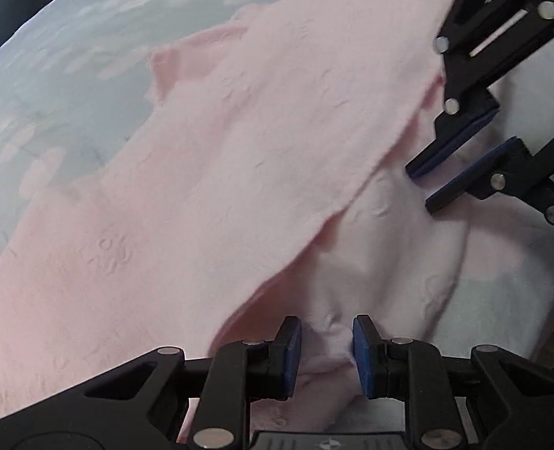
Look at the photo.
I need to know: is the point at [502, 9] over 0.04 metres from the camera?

Yes.

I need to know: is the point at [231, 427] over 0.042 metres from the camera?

Yes.

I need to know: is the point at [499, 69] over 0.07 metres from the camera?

Yes.

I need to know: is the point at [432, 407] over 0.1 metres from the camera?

No.

